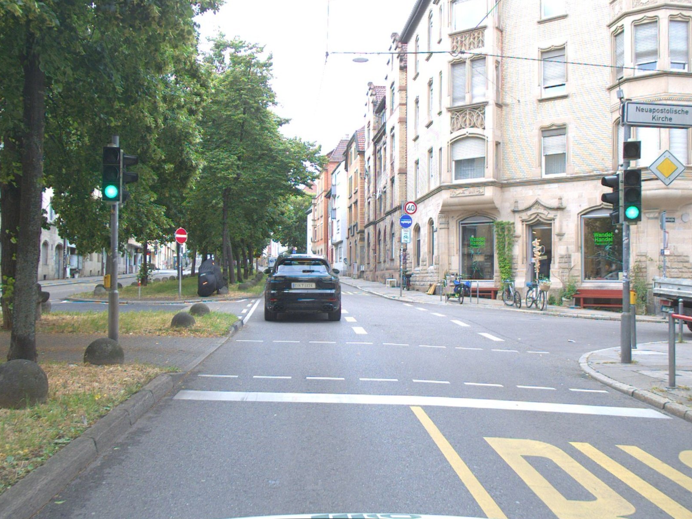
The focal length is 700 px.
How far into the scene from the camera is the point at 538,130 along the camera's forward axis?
31.0 meters

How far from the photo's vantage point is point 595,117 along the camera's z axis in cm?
2950

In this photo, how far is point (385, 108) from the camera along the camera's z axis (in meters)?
54.4

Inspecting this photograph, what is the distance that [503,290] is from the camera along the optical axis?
3110cm

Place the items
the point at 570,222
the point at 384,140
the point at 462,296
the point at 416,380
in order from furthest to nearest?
the point at 384,140 > the point at 570,222 > the point at 462,296 > the point at 416,380

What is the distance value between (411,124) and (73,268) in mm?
34610

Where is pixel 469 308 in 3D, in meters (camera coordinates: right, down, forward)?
(4.55, 1.71, 25.97)

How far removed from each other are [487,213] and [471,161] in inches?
95.7

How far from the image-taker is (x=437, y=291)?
33436 millimetres

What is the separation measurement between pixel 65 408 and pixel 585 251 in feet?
88.7

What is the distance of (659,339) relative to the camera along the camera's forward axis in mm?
16685

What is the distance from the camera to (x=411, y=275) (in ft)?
128

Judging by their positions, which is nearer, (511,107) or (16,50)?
(16,50)

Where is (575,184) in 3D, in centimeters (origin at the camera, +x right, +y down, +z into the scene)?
(976, -303, 2996)

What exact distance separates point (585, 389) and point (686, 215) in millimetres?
21707

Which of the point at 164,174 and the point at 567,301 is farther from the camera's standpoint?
the point at 567,301

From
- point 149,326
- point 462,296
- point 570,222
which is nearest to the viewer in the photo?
point 149,326

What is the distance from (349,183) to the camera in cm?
7341

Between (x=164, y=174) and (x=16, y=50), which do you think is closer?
(x=16, y=50)

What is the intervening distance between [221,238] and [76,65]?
90.2 feet

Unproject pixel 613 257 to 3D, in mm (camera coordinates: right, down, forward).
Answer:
(12173, -103, 32076)

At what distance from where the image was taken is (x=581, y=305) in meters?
28.8

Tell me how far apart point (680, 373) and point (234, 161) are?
20597mm
